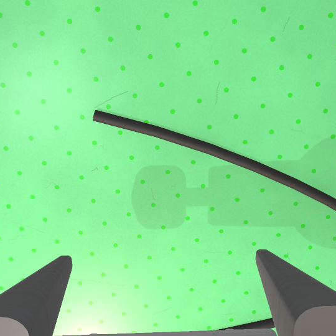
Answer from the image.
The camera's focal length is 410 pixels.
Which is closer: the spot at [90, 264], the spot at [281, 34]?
The spot at [281, 34]
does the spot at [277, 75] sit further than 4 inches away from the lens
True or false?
True
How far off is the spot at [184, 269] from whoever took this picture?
8.8 inches
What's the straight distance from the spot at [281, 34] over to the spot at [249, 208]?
3.4 inches
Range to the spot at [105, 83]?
7.6 inches
